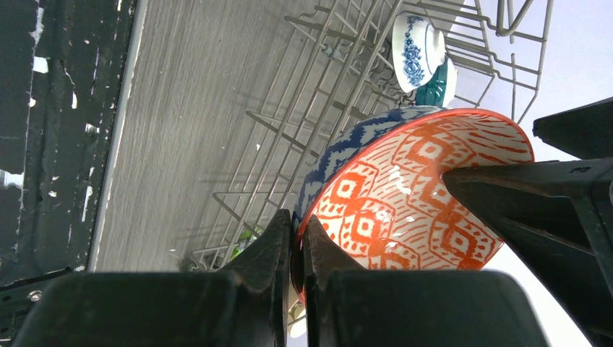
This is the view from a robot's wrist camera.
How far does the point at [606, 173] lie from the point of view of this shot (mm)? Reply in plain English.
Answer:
The point at [606, 173] has a depth from the camera of 93 mm.
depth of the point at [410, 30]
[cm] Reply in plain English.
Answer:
The camera is separated from the point at [410, 30] by 44.6 cm.
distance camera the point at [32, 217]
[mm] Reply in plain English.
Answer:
The depth of the point at [32, 217] is 275 mm.
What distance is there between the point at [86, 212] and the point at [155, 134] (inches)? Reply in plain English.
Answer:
The segment joining the point at [86, 212] and the point at [155, 134] has a length of 4.0 in.
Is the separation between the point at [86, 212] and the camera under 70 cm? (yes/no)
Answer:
yes
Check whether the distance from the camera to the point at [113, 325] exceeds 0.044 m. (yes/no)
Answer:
no
